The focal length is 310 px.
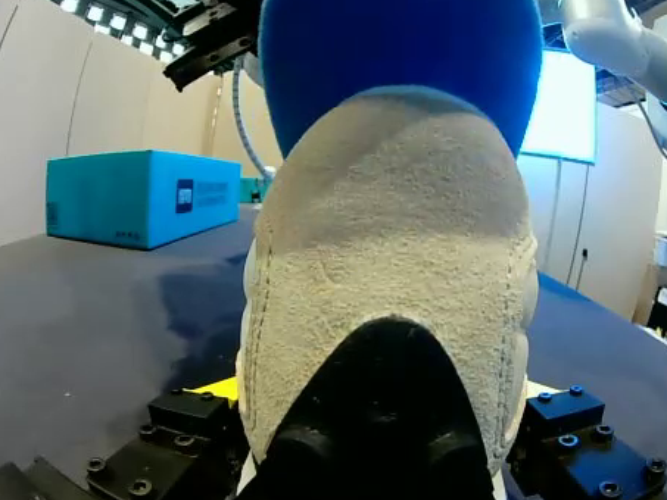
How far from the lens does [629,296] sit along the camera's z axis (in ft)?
5.607

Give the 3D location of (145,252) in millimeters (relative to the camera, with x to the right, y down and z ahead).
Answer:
(-269, 2, 384)

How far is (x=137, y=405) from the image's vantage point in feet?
0.390

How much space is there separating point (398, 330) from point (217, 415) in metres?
0.052

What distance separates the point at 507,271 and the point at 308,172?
48mm

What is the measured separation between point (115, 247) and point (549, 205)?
7.532ft

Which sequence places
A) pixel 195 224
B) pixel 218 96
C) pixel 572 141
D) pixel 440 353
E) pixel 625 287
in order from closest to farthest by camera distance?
pixel 440 353 < pixel 195 224 < pixel 572 141 < pixel 625 287 < pixel 218 96

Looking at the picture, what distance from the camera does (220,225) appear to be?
0.643 metres

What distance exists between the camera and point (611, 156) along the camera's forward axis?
1610mm

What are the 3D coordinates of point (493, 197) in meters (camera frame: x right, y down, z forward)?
(0.034, -0.012, 0.060)

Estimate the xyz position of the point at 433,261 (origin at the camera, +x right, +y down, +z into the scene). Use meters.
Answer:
(0.020, 0.002, 0.059)

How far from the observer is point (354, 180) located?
0.064 m

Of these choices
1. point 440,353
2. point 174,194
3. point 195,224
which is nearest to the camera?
point 440,353

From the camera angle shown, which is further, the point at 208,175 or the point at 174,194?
the point at 208,175

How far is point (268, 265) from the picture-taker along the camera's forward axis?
0.068 m

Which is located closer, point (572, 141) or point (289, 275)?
point (289, 275)

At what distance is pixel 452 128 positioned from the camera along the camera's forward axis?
6.2 cm

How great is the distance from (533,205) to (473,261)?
225.8 centimetres

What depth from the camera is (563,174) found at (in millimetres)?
1790

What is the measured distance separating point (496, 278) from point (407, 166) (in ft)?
0.099

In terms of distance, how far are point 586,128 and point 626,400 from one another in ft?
5.228

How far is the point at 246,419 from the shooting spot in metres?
0.064

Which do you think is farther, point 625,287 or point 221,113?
point 221,113
